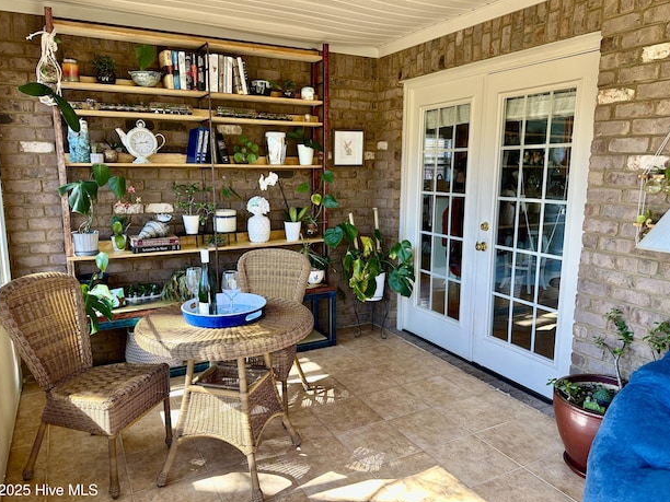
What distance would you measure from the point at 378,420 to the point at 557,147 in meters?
2.02

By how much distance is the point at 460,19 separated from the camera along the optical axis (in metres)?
3.49

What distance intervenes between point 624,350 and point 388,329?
2.28m

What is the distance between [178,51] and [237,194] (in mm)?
1121

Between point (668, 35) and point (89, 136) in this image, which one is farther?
point (89, 136)

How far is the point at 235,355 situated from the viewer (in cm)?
202

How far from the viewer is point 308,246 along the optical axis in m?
4.22

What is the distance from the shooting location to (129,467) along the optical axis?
248cm

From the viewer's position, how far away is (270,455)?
8.50 feet

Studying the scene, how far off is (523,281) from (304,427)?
5.78 ft

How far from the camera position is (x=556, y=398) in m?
2.50

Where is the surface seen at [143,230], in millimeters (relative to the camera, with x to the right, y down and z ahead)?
(-1393, -152, 3540)

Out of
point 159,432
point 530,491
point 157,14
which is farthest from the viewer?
point 157,14

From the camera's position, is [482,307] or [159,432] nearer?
[159,432]

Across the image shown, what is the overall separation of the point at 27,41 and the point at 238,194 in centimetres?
172

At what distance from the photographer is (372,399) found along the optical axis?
127 inches

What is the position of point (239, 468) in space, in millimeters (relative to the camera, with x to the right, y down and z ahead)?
(-490, 1114, 2478)

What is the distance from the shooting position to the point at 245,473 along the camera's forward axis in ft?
8.02

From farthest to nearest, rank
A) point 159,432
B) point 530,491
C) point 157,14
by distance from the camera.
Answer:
point 157,14 → point 159,432 → point 530,491

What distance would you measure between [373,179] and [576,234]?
6.92 feet

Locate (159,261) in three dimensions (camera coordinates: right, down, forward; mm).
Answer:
(-1377, 86, 3804)

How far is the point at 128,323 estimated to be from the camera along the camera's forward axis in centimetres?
336

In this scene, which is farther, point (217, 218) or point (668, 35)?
point (217, 218)
